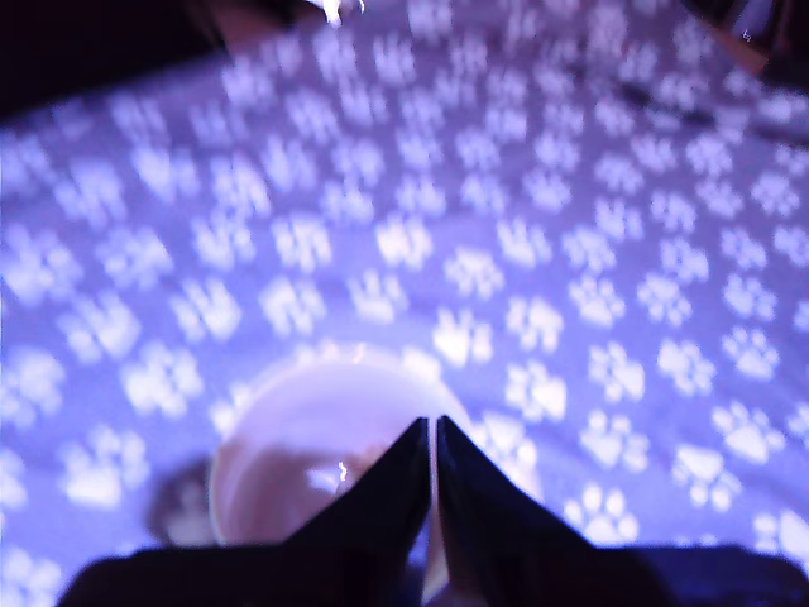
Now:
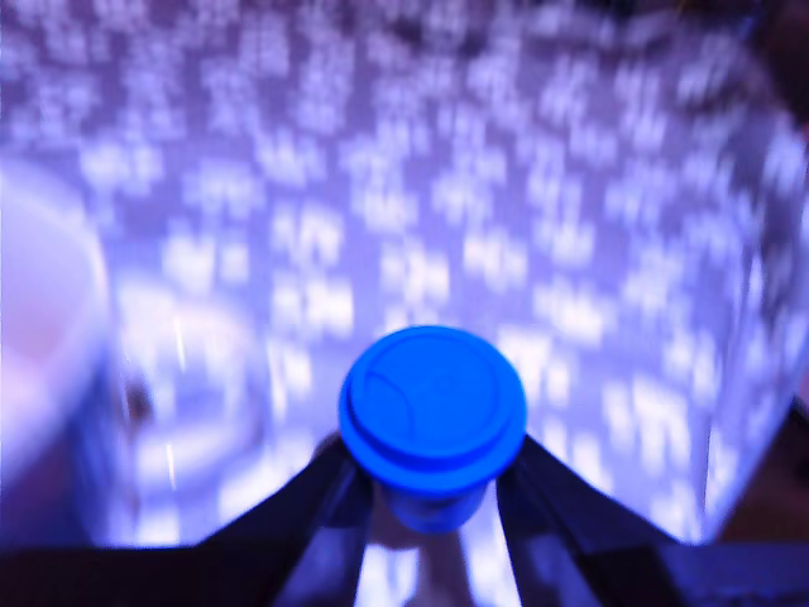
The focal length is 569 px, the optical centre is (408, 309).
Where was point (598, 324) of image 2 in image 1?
[763, 452]
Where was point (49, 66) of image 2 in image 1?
[346, 128]
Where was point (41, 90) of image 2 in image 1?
[342, 155]
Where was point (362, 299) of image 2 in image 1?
[573, 395]
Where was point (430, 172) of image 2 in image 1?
[639, 268]
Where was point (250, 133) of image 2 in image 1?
[495, 212]
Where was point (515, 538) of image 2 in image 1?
on the gripper
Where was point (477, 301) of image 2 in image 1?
[664, 412]
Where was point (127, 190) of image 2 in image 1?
[407, 267]
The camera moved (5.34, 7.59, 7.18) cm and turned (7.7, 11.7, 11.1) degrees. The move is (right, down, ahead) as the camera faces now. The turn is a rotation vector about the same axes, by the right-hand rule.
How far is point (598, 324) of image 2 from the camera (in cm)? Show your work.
Same point in image 1: (763, 452)
Lens distortion: small
With the camera's turn undone = (763, 452) rotated by (-7.7, -11.7, -11.1) degrees = (653, 460)
Disparity in y = 460 - 324 = 136 px
Pixels from centre = 460 - 309 = 151 px
Depth = (focal length * move down - pixels from centre * move ahead) / disparity = (569 * 7.59 - 151 * 7.18) / 136 = (4318.71 - 1084.18) / 136 = 3234.53 / 136 = 23.8 cm
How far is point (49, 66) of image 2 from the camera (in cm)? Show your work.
Same point in image 1: (346, 128)
Lens distortion: small
With the camera's turn undone = (346, 128) rotated by (-7.7, -11.7, -11.1) degrees = (201, 229)
Disparity in y = 229 - 66 = 163 px
Pixels from centre = 229 - 309 = -80 px
Depth = (focal length * move down - pixels from centre * move ahead) / disparity = (569 * 7.59 - (-80) * 7.18) / 163 = (4318.71 - (-574.4)) / 163 = 4893.11 / 163 = 30.0 cm
